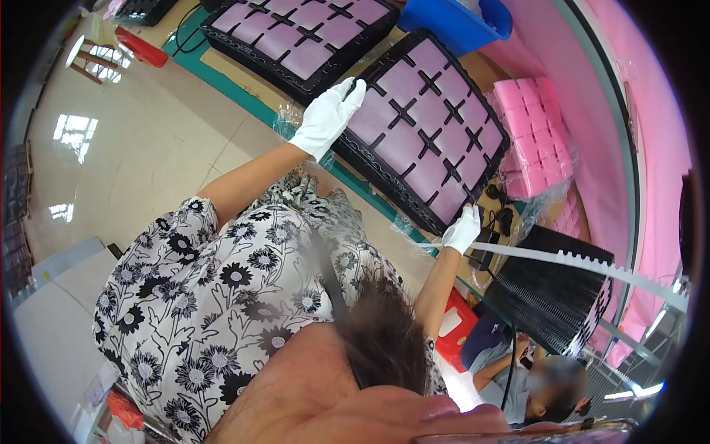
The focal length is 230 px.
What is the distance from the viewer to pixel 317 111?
0.312 meters

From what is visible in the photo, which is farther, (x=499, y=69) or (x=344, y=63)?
(x=499, y=69)

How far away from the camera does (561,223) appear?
78.2cm

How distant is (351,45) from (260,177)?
0.353m

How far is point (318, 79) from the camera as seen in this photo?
0.385m

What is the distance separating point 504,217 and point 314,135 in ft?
2.187

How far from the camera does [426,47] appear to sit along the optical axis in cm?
36.1

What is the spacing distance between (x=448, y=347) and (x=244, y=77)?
161.3 cm

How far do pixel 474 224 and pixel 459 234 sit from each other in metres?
0.043

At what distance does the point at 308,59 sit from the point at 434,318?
57.3 cm

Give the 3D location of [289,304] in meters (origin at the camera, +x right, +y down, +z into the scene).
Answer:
(-0.051, 0.063, 0.170)

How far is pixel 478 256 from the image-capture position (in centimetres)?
63.9

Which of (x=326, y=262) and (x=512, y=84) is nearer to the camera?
(x=326, y=262)

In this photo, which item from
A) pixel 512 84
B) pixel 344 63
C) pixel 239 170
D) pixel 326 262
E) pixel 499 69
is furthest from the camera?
pixel 499 69

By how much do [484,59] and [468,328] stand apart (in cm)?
143.7

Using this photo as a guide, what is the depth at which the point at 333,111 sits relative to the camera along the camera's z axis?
0.304 meters

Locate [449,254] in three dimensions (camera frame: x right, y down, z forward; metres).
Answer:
(0.188, 0.057, 0.413)

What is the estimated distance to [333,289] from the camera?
0.215 metres

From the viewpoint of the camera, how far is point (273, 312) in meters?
0.150

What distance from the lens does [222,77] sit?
42.8 centimetres

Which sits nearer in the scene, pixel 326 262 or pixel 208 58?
pixel 326 262

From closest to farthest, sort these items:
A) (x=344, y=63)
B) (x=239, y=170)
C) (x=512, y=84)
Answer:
(x=239, y=170) < (x=344, y=63) < (x=512, y=84)

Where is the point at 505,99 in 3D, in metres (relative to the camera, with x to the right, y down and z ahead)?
(0.423, -0.348, 0.449)
